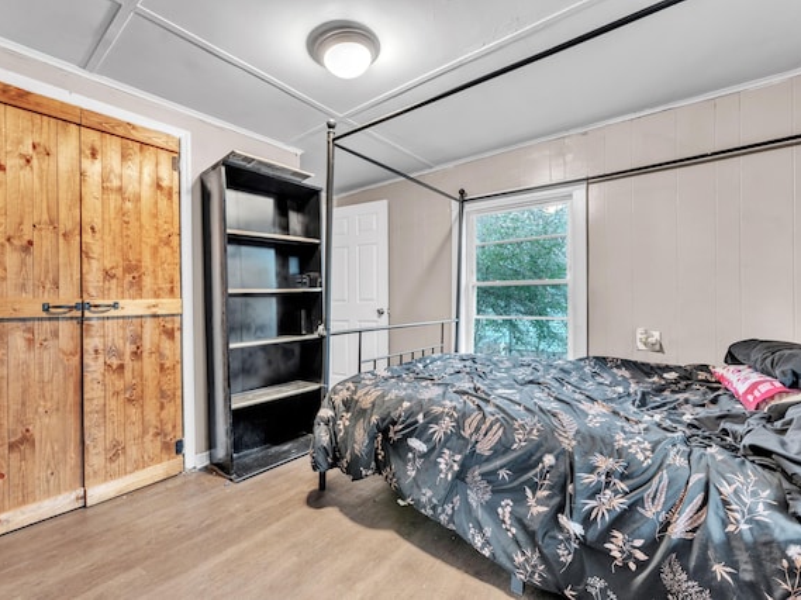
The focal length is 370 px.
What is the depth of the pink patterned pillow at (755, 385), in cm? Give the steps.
Opposite edges: (712, 368), (789, 392)
Physical size ~ 33.5 cm
Size in the image = sqrt((789 - 712)**2 + (392 - 368)**2) = 81 px
Depth = focal length * physical size / size in the image = 370 * 33.5 / 81 = 153.0 cm
